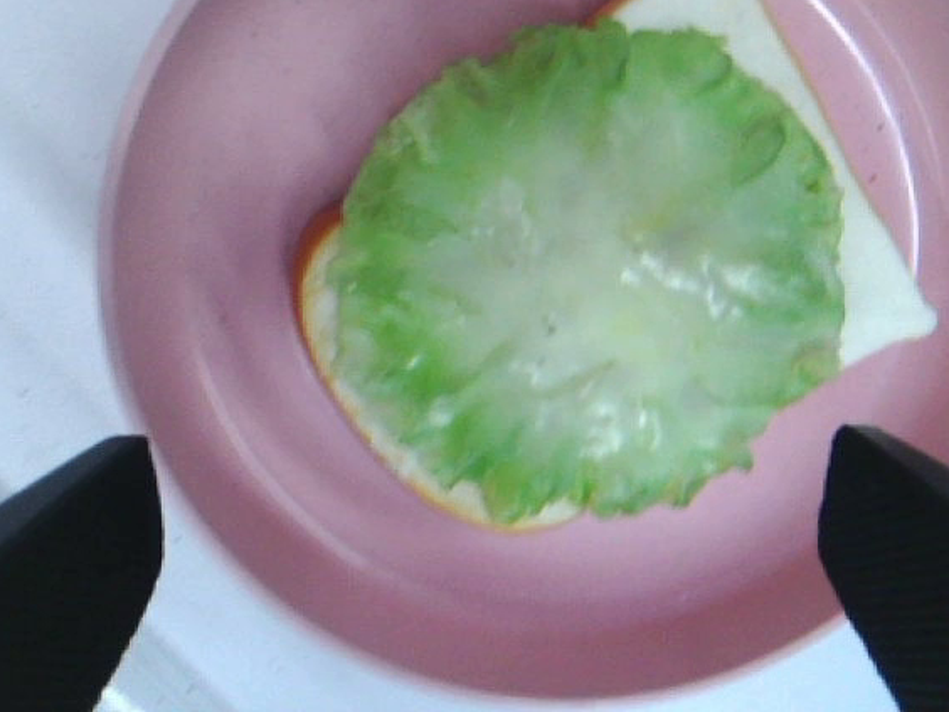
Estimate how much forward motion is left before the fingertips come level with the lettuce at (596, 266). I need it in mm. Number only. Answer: 58
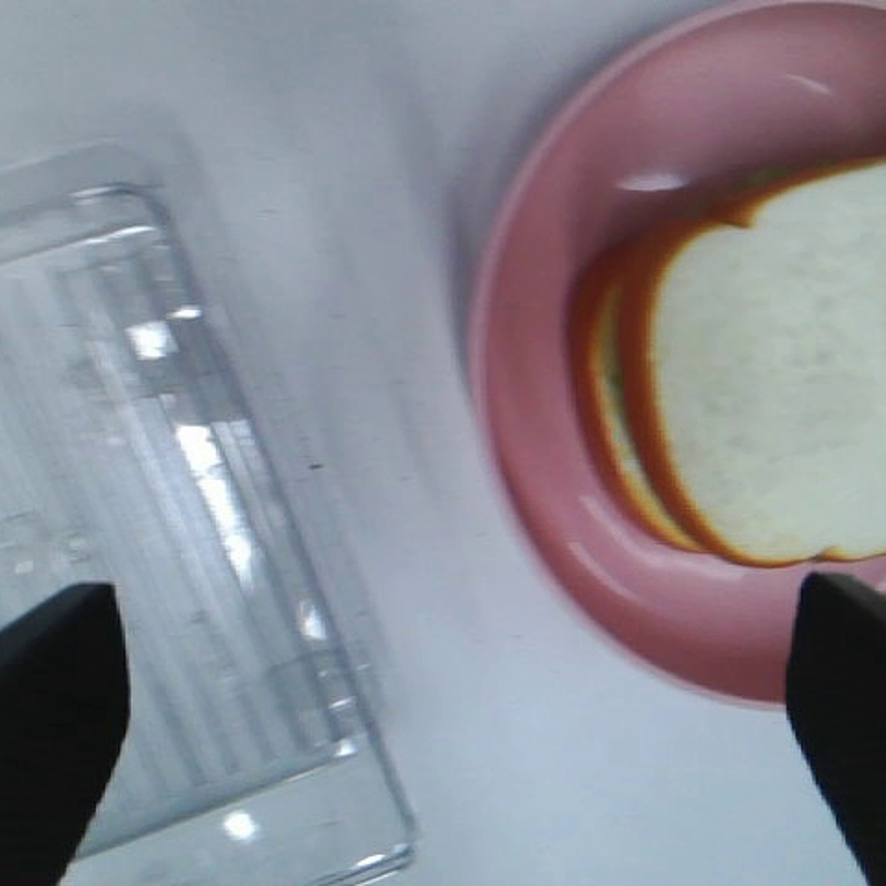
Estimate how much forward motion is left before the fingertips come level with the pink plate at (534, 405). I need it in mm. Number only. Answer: 152
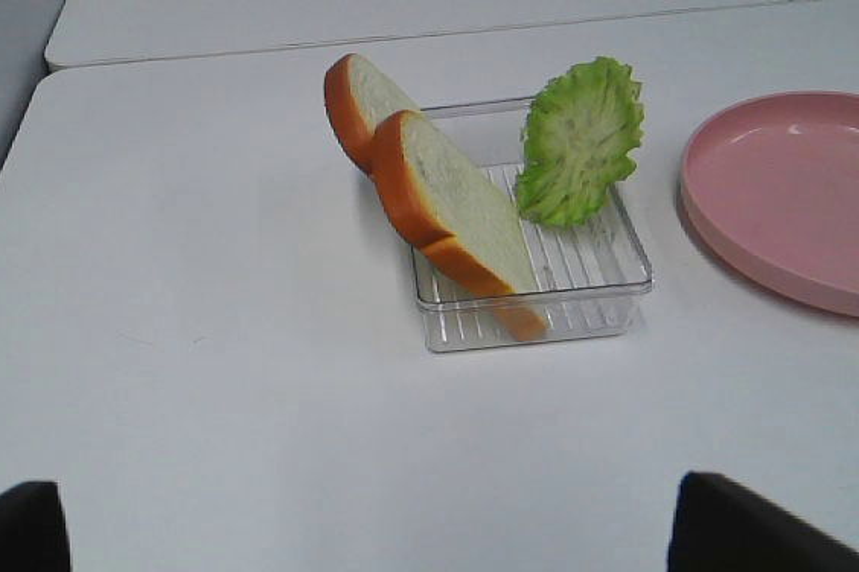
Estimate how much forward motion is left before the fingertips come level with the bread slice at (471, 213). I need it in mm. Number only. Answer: 333
